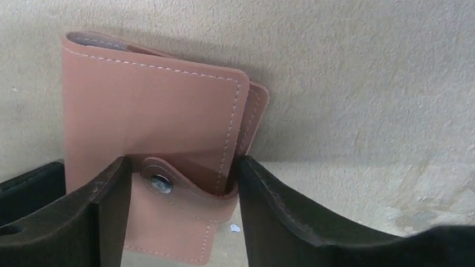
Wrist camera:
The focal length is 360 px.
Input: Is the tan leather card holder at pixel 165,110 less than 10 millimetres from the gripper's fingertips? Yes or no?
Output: no
